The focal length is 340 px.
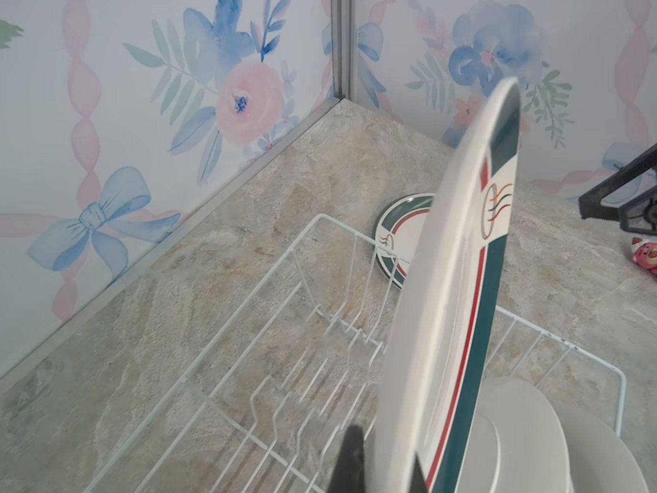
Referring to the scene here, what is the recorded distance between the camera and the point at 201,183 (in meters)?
0.55

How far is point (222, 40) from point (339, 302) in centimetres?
36.6

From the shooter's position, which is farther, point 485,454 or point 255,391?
point 255,391

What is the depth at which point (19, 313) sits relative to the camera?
16.59 inches

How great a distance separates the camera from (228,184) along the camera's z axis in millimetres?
571

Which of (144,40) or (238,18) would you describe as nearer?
(144,40)

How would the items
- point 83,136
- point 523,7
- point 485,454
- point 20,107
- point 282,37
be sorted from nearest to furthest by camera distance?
point 485,454 → point 20,107 → point 83,136 → point 523,7 → point 282,37

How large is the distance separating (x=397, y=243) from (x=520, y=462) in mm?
302

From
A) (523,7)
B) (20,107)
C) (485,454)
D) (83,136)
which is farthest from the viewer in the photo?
(523,7)

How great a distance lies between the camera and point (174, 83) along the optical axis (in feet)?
1.49

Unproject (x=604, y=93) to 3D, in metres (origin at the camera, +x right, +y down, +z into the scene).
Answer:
(0.406, -0.209, 0.451)

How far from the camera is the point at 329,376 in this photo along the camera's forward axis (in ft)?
1.30

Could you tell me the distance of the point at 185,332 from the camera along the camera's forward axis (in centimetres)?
43.5

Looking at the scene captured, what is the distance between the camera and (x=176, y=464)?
35.7 centimetres

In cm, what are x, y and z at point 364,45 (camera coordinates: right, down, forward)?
(7.4, -36.5, 65.7)

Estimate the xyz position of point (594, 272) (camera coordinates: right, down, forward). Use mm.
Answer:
(392, 36, 451)

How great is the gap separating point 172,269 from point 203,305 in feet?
0.24

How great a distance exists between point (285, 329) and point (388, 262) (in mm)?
157

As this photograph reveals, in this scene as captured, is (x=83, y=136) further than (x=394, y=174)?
No

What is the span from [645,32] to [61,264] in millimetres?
768

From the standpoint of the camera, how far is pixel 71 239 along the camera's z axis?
434mm

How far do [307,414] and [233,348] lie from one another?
0.12m

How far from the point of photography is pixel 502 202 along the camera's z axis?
147mm
